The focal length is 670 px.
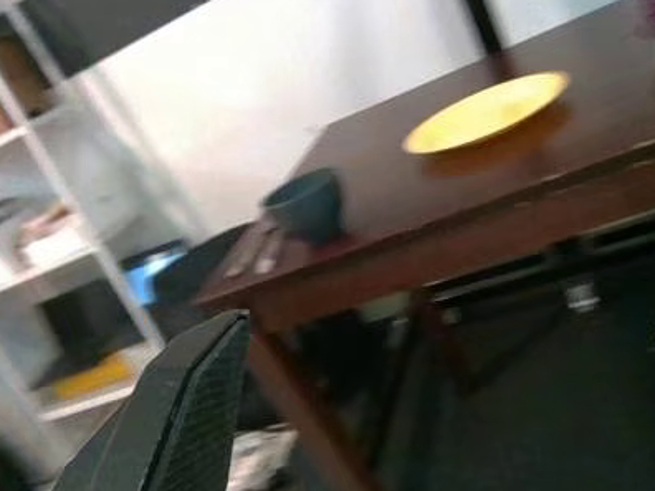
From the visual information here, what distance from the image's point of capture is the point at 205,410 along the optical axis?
87 millimetres

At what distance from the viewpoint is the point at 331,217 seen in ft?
2.248

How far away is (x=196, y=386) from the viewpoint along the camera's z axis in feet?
0.280

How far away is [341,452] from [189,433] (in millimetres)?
744

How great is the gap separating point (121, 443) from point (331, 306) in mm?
614

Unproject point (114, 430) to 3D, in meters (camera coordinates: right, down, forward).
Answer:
(-0.026, 0.022, 0.083)

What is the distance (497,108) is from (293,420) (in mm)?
445

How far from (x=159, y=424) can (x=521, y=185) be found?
1.765 ft

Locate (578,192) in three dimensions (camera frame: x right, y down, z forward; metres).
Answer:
(0.219, -0.047, 0.571)

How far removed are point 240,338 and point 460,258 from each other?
528 millimetres

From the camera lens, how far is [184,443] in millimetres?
79

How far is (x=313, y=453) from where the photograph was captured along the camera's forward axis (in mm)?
796

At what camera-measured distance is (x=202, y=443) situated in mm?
86

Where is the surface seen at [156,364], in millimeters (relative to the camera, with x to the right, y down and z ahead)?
(-25, 17, 100)

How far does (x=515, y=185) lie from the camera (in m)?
0.584

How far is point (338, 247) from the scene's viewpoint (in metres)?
0.672

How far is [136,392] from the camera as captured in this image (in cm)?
9.1

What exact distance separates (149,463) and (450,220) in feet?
1.803
